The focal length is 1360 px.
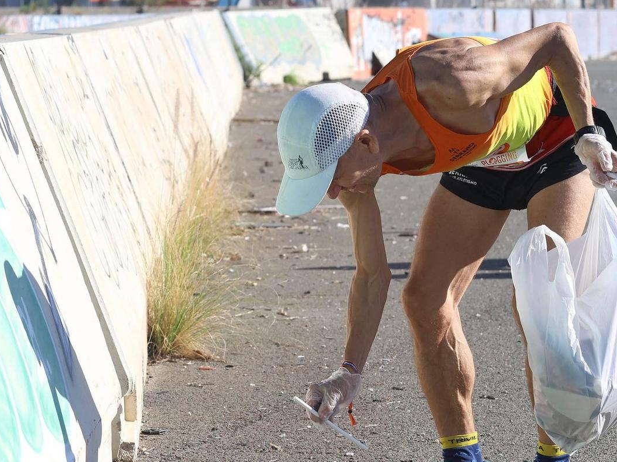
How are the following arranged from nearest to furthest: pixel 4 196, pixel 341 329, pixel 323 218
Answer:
pixel 4 196 → pixel 341 329 → pixel 323 218

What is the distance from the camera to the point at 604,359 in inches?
164

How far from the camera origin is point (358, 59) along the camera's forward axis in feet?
107

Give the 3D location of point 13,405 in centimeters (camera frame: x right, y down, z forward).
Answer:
(-75, 44, 344)

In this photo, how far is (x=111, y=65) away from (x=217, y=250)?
1.89 m

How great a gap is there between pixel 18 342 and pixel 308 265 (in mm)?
5686

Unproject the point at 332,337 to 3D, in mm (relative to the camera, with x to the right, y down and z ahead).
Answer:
(126, 561, 7190)

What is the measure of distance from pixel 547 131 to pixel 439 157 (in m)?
0.55

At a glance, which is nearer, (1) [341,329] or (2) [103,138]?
(2) [103,138]

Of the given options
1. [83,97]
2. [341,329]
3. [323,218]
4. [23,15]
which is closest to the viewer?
[83,97]

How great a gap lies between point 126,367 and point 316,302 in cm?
331

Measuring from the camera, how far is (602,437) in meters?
5.52

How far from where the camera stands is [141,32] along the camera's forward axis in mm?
10055

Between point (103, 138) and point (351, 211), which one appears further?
point (103, 138)

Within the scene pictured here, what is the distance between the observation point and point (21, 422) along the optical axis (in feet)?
11.3

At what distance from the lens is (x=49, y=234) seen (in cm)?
438

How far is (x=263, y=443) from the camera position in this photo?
17.7 feet

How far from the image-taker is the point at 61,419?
3.83m

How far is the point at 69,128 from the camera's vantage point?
5377mm

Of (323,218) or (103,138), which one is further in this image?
(323,218)

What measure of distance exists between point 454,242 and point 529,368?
1.64ft

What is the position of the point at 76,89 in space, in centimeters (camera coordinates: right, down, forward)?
(-101, -61, 592)

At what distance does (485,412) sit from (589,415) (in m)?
1.71
